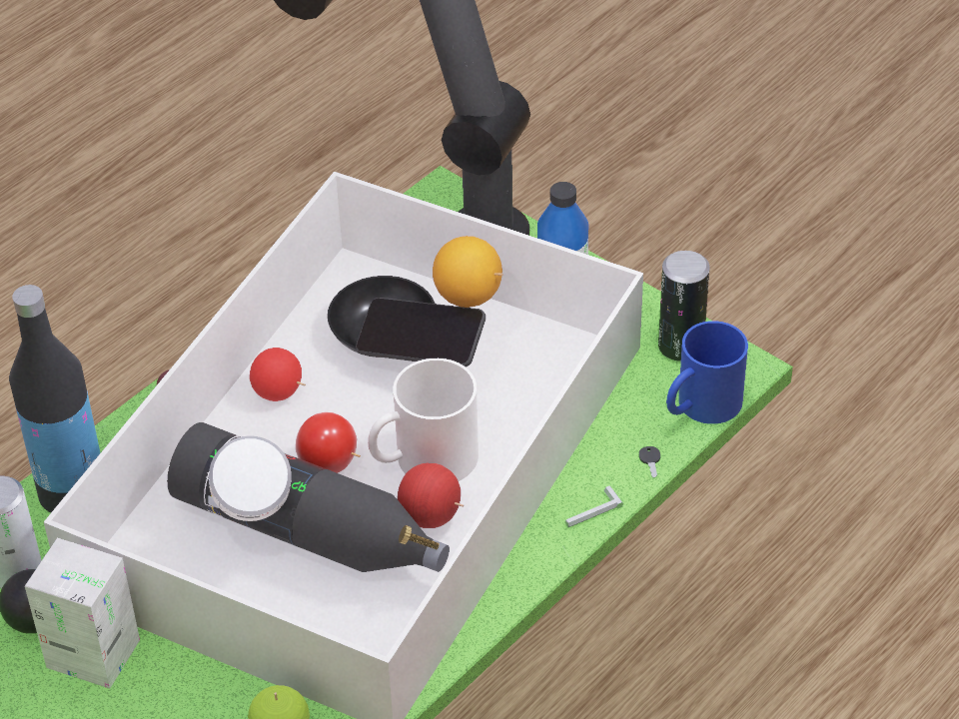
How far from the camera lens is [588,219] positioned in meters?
3.705

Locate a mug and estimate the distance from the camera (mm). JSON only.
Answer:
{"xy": [710, 373], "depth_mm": 2457}

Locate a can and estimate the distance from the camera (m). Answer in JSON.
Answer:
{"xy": [250, 478], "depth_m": 2.308}

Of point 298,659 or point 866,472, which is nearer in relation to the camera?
point 298,659

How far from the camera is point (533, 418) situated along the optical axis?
2.522 m

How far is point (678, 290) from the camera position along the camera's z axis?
98.30 inches

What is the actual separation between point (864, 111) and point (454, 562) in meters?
1.902

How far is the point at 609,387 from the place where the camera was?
253.9 cm

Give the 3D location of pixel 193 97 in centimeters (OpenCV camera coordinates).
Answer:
(-50.5, -46.3, 394.7)

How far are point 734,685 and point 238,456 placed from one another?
1.006 metres

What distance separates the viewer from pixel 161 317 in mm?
3565

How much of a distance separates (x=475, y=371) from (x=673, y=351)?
0.230m

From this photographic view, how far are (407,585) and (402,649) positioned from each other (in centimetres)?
19.4

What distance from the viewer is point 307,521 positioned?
7.655 ft

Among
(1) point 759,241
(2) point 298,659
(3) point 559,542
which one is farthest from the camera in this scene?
(1) point 759,241

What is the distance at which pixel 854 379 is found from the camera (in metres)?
3.439

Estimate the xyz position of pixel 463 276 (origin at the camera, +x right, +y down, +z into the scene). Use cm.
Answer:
(-1.8, -9.2, 247.7)

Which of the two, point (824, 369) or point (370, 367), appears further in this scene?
point (824, 369)

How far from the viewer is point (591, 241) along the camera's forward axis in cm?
366.8
